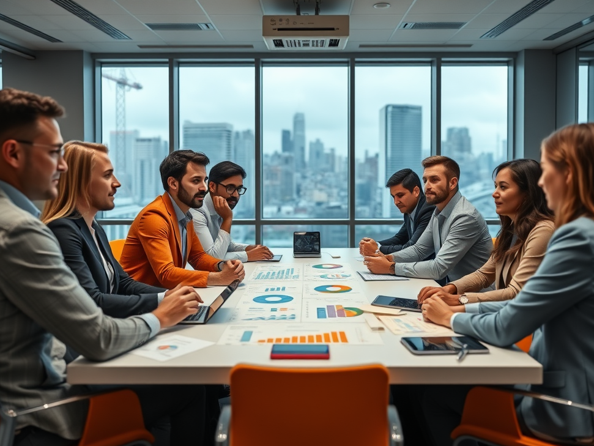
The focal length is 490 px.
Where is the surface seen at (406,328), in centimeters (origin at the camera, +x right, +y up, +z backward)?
(40, -38, -177)

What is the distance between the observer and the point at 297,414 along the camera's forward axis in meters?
1.21

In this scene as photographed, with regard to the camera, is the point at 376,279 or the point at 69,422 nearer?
the point at 69,422

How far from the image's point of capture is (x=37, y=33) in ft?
19.1

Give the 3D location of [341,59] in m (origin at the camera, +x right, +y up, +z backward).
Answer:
(0.61, 2.23, -6.69)

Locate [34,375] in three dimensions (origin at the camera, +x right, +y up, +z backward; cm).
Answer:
(-76, -44, -143)

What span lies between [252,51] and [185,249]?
172 inches

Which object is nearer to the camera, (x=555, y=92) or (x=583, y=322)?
(x=583, y=322)

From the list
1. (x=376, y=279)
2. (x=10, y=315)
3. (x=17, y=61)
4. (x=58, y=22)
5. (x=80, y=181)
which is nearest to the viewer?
(x=10, y=315)

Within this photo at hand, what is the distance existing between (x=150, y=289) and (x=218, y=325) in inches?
29.0

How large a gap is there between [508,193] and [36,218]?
2.04 m

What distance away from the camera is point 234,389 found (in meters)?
1.19

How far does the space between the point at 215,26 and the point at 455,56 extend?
328cm

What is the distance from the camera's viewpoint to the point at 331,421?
1.22 metres

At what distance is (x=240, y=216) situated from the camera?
694 centimetres

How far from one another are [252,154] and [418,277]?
4417 mm

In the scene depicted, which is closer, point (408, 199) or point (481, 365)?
point (481, 365)

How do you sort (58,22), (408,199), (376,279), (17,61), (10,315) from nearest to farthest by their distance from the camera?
(10,315) → (376,279) → (408,199) → (58,22) → (17,61)

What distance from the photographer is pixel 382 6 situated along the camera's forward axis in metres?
4.96

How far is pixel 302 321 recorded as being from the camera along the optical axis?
1.87 meters

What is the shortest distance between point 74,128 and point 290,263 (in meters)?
4.54

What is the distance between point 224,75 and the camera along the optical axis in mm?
6936

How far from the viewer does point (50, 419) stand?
55.8 inches
